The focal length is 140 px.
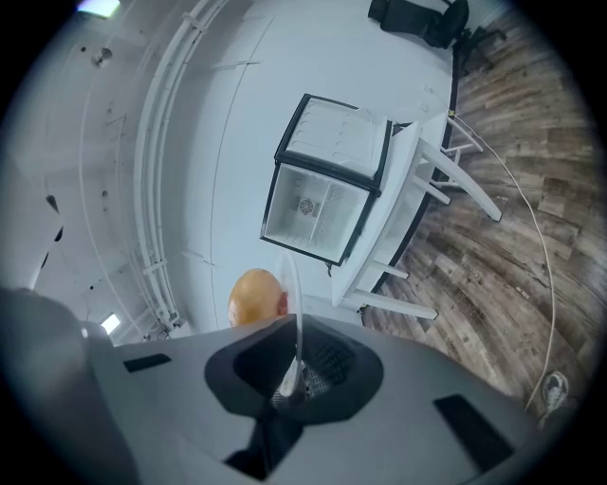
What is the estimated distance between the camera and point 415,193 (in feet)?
3.38

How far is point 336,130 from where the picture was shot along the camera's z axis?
1.704ft

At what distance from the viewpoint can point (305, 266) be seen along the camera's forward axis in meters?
1.48

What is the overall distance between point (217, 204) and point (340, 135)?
1448 mm

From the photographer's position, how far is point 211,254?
172.8cm

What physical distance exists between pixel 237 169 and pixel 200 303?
2.36 metres

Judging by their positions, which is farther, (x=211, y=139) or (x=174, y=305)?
(x=174, y=305)

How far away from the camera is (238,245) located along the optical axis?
161.0cm

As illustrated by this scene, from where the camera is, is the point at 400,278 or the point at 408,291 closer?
the point at 408,291

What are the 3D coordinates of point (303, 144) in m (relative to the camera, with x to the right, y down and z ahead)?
(0.019, -0.415, 0.530)

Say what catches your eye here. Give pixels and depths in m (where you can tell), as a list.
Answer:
- small white fridge (327, 181)
- food (253, 295): 0.137 m
- plate (291, 284)

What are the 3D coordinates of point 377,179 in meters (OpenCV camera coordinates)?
(0.316, -0.258, 0.508)

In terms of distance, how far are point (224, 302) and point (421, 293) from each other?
2497mm

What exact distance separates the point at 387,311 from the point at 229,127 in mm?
2392

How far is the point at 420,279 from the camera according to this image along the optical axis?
0.92 m

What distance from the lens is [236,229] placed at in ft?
5.05

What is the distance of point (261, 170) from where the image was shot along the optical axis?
1.26m

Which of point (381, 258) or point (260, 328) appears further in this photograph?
point (381, 258)
